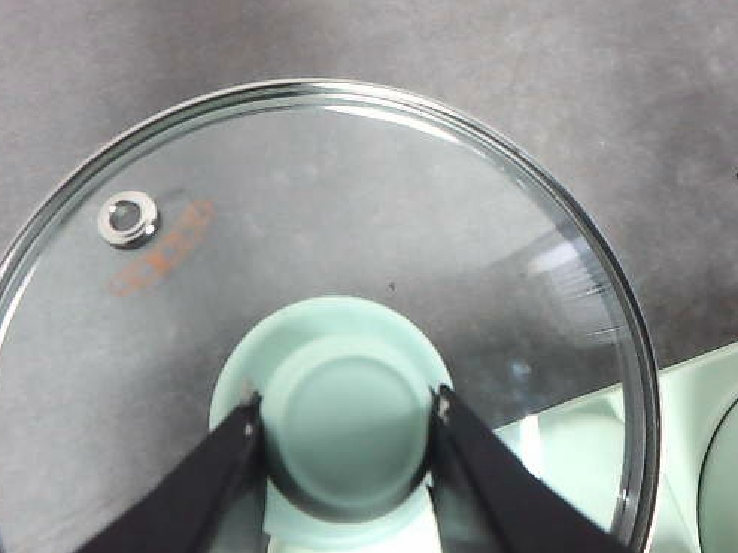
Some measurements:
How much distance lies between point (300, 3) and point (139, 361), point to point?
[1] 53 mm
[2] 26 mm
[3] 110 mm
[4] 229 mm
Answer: [4] 229 mm
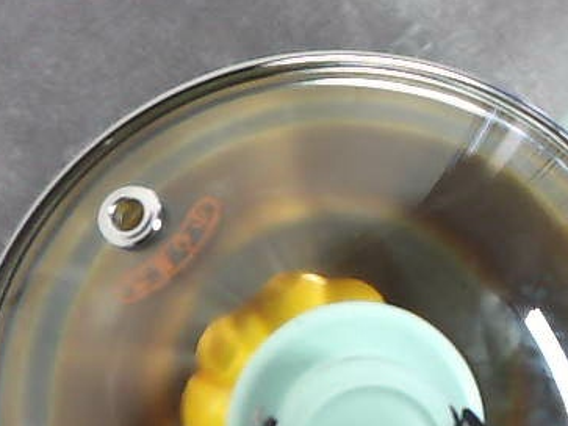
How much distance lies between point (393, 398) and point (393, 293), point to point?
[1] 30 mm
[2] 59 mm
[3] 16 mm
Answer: [2] 59 mm
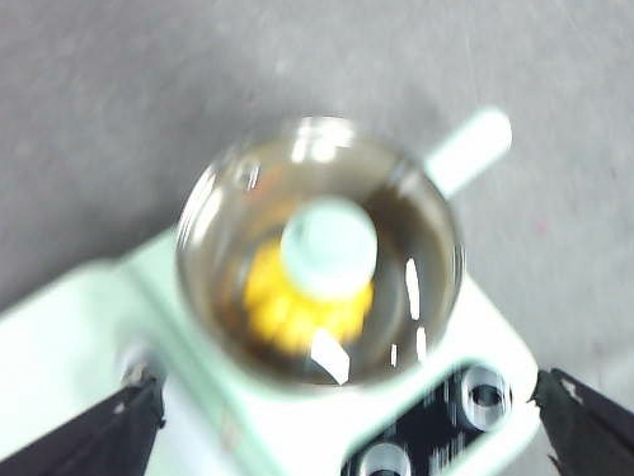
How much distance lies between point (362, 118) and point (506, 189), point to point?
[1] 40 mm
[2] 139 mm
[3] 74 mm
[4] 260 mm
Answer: [2] 139 mm
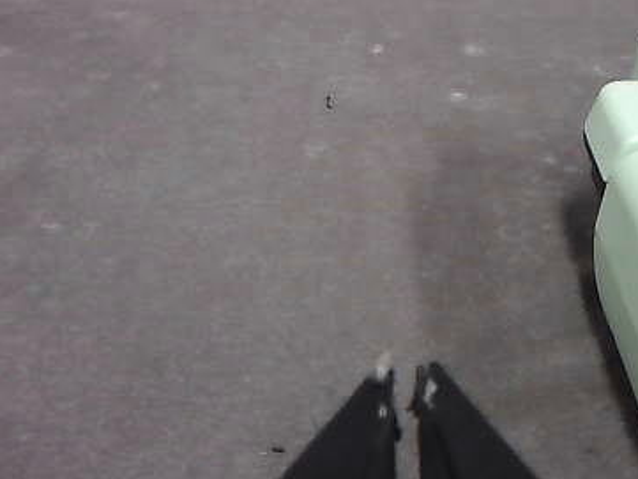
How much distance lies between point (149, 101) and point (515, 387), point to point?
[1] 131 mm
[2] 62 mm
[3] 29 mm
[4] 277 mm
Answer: [4] 277 mm
